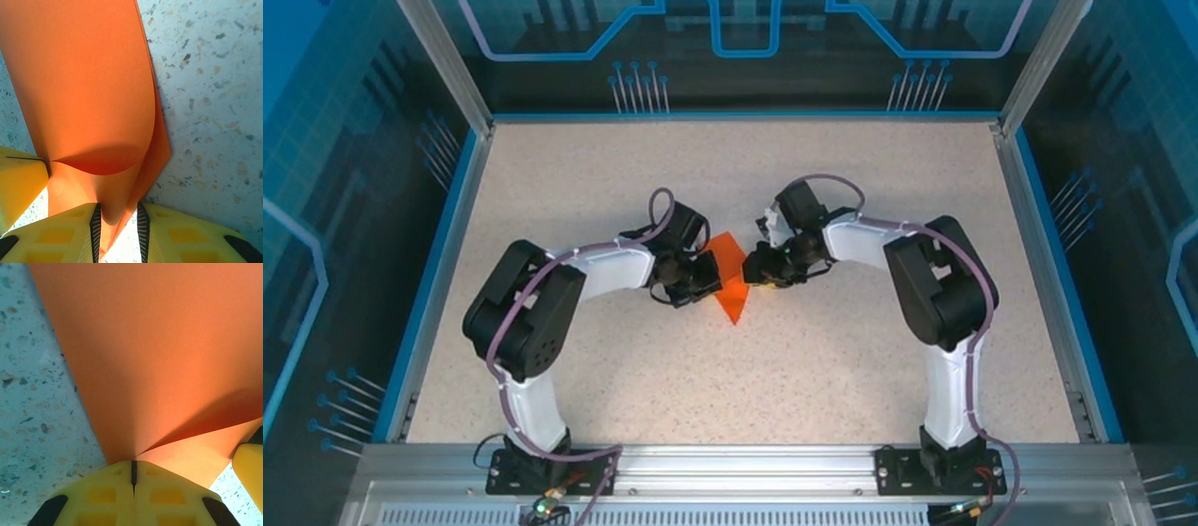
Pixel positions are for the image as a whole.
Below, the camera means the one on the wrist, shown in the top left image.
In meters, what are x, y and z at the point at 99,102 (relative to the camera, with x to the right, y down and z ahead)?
(-0.014, -0.013, 0.094)

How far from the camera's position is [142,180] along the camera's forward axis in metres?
0.090

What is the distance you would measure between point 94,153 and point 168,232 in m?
0.051

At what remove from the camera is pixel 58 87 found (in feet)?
0.351

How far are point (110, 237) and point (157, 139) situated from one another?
0.062 m

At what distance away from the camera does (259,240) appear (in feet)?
0.226

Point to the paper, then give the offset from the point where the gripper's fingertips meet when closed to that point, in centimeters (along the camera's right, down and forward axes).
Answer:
[83,93], offset (-1.7, -5.3, 0.5)

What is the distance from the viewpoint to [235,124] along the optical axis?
0.213ft

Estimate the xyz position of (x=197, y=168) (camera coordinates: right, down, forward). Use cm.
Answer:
(2.3, 1.3, 7.5)

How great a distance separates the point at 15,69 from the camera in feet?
0.415

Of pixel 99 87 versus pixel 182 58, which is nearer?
pixel 182 58

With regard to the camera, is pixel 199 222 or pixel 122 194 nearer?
pixel 199 222

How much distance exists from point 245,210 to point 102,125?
6.2 cm

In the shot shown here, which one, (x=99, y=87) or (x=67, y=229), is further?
(x=99, y=87)

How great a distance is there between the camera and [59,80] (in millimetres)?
105

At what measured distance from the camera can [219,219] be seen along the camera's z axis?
7.5 cm

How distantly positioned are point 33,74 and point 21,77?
14mm

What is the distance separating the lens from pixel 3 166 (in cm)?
10.3
